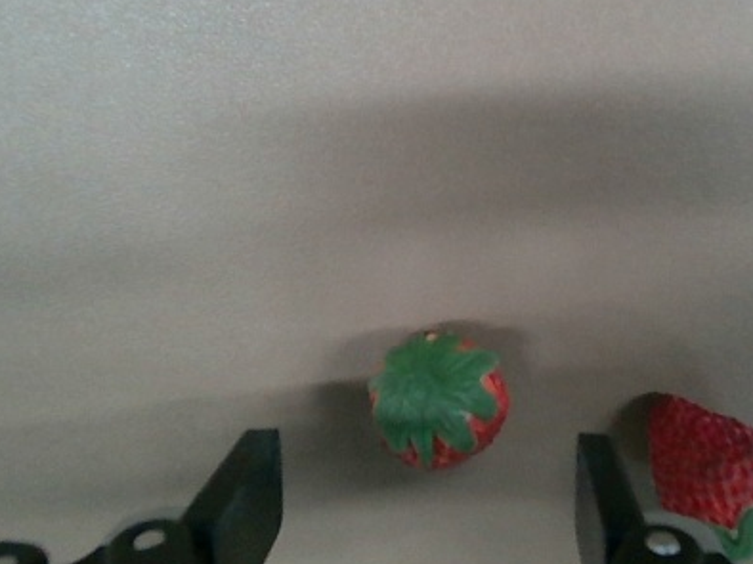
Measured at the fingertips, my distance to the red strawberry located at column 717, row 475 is 6.5 cm.
